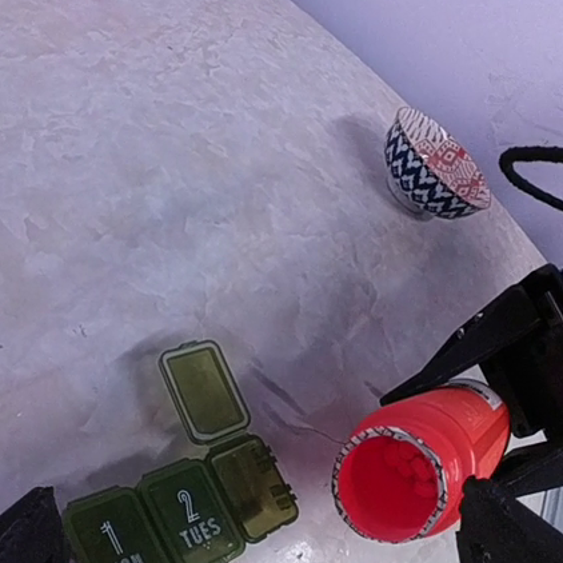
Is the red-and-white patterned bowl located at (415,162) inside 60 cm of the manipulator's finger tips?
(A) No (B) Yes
(B)
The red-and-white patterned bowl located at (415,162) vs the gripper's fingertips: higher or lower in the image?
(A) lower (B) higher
(B)
